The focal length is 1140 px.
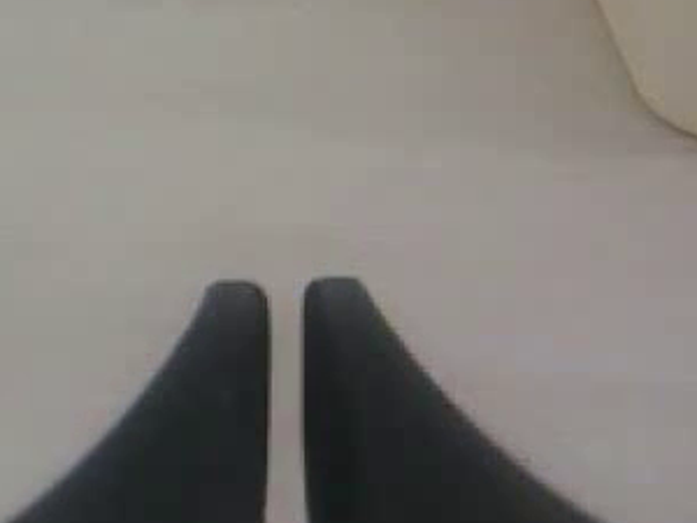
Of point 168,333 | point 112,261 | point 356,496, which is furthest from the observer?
point 112,261

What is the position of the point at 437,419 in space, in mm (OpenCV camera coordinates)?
(7, 12, 90)

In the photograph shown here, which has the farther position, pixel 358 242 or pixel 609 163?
pixel 609 163

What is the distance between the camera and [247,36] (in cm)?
55.3

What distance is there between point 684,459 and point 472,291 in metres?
0.089

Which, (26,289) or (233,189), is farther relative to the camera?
(233,189)

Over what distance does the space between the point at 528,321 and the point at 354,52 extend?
0.644 ft

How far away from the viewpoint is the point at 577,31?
0.546 metres

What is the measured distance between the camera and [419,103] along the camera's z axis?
49.8 centimetres

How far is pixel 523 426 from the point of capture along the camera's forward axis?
35.5 cm

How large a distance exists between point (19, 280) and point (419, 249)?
0.145 meters

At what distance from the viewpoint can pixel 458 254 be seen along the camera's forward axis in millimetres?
418

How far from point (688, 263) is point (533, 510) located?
1.154 ft

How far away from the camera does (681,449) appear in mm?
348

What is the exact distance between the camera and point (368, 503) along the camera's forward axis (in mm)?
76

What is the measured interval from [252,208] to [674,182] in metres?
0.163

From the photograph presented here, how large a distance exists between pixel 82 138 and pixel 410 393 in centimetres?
41.4

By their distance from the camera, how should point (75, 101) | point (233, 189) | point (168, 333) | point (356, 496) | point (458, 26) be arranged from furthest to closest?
point (458, 26)
point (75, 101)
point (233, 189)
point (168, 333)
point (356, 496)

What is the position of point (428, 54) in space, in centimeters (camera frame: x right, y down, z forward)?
(3.8, -9.7, 53.3)

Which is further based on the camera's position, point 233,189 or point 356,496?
point 233,189

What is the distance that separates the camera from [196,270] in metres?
0.415

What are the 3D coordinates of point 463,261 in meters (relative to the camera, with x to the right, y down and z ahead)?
(0.041, 0.000, 0.414)

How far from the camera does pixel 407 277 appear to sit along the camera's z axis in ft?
1.341
